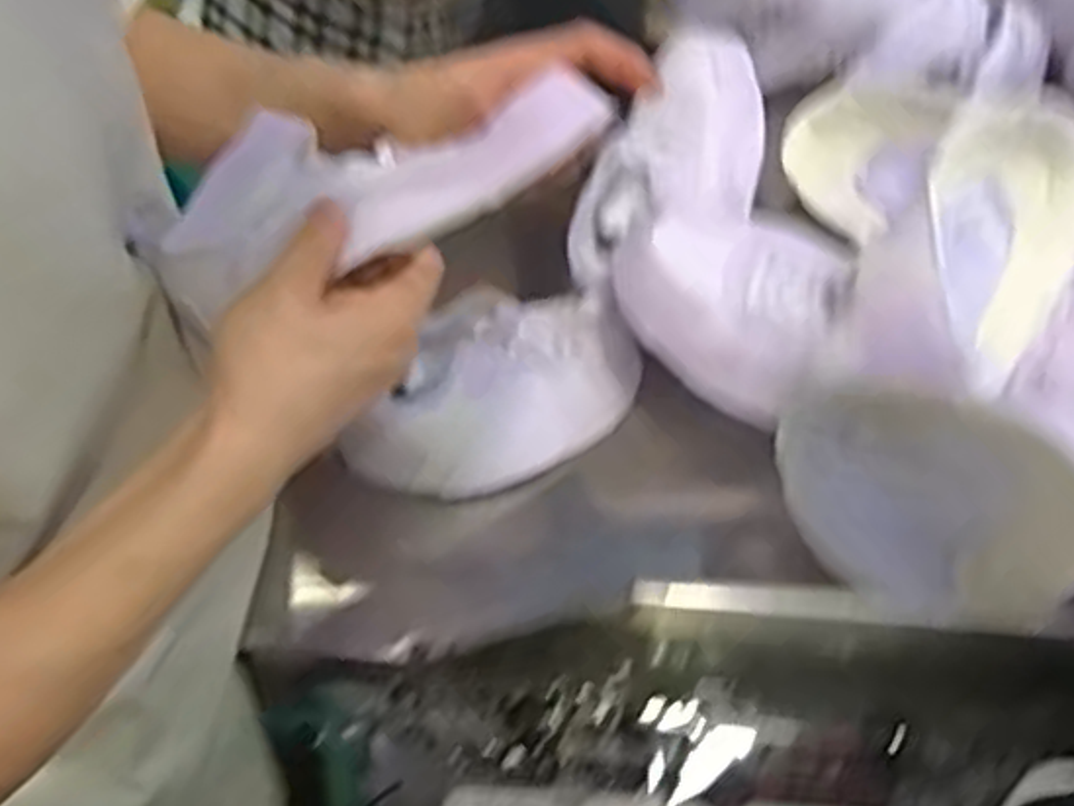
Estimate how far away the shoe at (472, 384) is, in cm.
68.7
